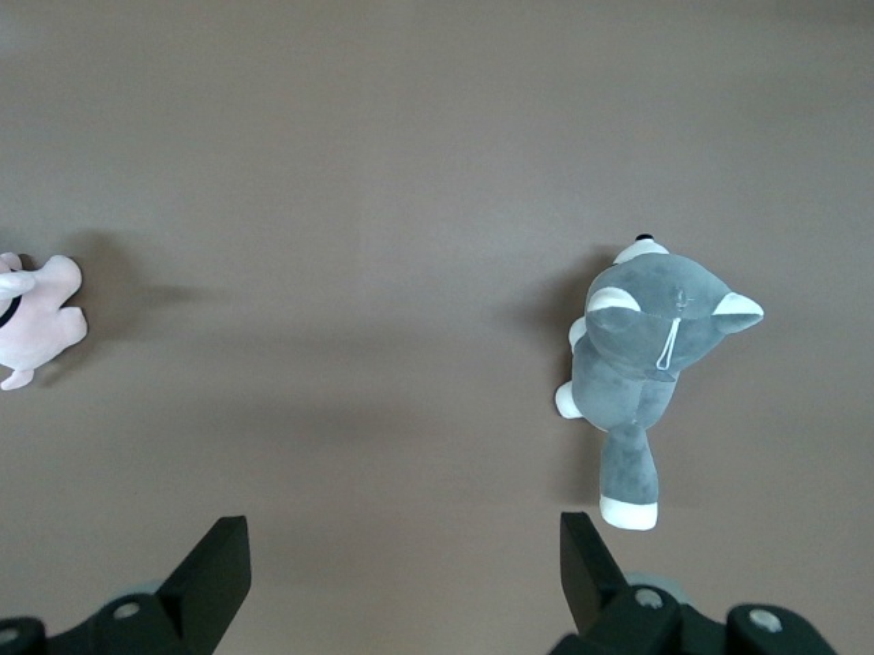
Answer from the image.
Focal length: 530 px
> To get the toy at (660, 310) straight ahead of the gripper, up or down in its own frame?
up
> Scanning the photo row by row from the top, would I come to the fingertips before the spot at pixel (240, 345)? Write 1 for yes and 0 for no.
0
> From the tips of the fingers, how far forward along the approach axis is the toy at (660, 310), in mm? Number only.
263
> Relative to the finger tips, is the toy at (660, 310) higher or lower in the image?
higher
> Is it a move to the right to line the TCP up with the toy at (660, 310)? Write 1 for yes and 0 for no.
1
